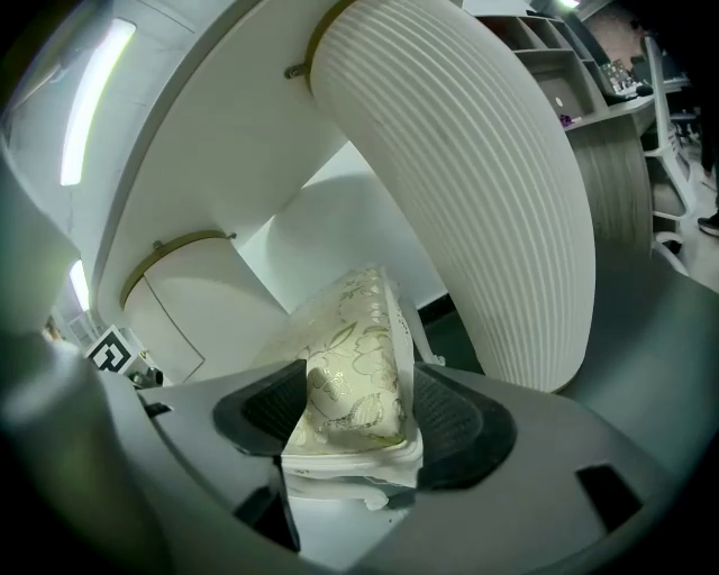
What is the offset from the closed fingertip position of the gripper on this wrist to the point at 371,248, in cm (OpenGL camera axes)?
(3.6, 15.4, -36.6)

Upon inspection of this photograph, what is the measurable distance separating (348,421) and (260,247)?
577 millimetres

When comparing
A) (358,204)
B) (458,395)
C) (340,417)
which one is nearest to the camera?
(458,395)

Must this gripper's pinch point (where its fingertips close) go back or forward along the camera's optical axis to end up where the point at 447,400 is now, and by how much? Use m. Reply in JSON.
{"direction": "back", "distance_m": 0.055}

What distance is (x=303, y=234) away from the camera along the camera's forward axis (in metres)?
0.478

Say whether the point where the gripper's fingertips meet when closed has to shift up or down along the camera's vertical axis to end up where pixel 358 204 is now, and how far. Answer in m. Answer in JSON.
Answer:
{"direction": "up", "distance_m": 0.266}

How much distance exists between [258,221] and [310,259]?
20.5 centimetres

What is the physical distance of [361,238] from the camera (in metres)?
0.466

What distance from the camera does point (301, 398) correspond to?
8.1 centimetres

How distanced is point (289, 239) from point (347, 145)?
1.039ft

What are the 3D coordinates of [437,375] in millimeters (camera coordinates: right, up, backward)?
(32, -38, -62)

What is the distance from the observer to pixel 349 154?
379mm

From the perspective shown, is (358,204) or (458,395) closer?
(458,395)

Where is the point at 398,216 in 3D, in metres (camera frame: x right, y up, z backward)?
(0.099, 0.182, -0.428)

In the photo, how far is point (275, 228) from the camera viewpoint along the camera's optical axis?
479mm

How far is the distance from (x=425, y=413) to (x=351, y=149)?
51.9cm

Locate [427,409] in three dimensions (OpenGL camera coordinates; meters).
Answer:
(0.031, -0.059, -0.066)

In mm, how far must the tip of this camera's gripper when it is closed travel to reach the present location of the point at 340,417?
34

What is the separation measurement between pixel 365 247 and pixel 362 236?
0.033 metres

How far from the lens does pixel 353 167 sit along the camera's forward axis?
0.392 metres

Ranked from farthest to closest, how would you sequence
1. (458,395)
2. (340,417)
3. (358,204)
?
1. (358,204)
2. (340,417)
3. (458,395)

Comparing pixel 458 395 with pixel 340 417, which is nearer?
pixel 458 395

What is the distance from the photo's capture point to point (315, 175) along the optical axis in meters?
0.411

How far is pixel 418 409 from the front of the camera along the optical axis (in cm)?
7.4

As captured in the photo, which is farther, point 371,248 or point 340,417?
point 371,248

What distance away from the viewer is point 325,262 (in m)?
0.509

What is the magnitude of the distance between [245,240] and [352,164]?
418 millimetres
